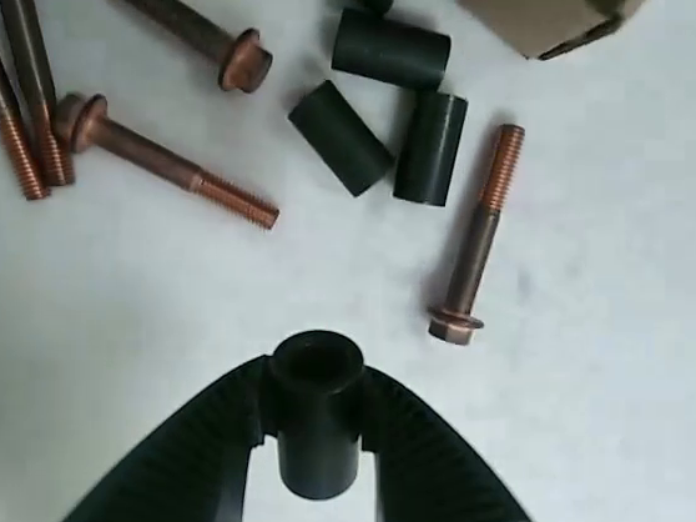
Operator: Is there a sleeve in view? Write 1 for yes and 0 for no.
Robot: 1
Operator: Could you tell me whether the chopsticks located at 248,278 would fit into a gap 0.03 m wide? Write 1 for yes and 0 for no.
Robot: I don't see the chopsticks anywhere in the frame.
